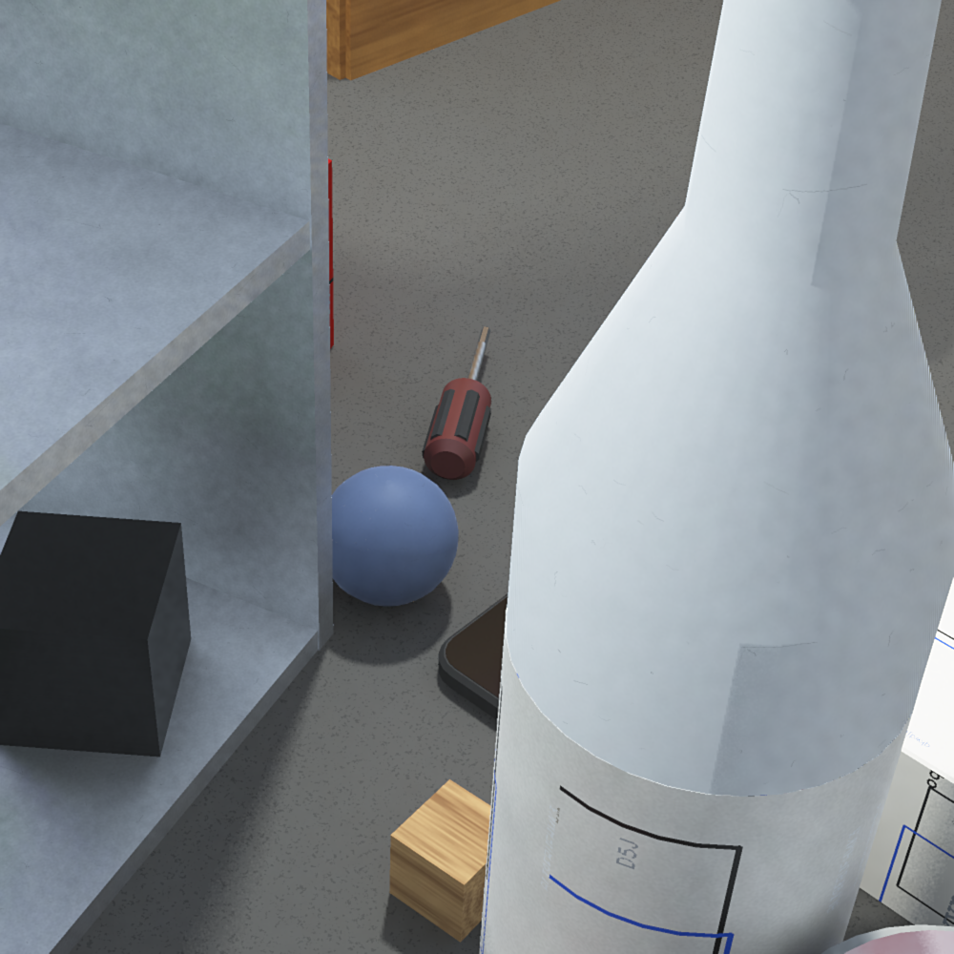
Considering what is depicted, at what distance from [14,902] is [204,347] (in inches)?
5.96

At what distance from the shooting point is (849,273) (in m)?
0.247

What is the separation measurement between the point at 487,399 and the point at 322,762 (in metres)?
0.161

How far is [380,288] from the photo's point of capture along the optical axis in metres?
0.666

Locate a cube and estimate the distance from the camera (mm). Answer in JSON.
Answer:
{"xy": [443, 860], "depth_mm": 428}

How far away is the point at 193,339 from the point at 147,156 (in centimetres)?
7.0

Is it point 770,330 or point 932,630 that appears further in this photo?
point 932,630

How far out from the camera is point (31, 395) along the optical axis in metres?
0.361

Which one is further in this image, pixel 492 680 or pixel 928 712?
pixel 492 680

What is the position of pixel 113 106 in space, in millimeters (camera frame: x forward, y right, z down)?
(428, -91, -93)

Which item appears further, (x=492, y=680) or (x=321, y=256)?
(x=492, y=680)

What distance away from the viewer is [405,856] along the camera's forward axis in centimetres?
43.4

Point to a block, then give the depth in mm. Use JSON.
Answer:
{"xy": [91, 632], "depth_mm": 442}

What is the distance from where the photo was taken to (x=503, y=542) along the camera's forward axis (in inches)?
21.90

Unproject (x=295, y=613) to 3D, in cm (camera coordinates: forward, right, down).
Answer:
(51.0, -5.4, 4.1)

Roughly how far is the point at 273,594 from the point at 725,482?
274mm

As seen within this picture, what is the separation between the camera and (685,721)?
276mm

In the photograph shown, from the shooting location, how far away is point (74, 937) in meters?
0.431

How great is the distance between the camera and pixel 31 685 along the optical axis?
45.4cm
